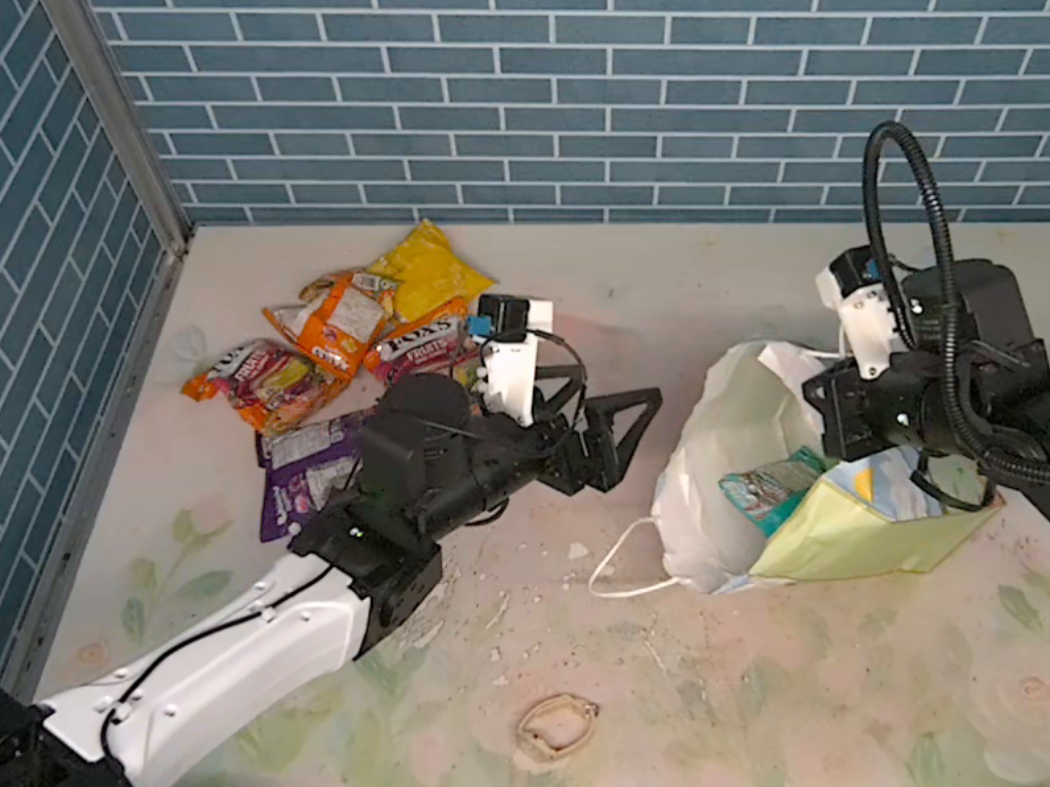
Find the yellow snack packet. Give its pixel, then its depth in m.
(430, 274), 1.157 m
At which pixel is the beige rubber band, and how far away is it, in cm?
(536, 750), 82.0 cm
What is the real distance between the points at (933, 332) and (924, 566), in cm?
41.0
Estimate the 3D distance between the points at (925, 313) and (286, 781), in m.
0.652
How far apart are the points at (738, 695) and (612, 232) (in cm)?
60.8
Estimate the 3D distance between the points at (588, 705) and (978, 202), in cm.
80.8
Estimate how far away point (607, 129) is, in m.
1.176
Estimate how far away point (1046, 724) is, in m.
0.856
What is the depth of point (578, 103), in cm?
114.0
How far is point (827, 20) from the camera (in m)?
1.057
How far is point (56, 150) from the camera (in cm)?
103.3
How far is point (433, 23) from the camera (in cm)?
106.5
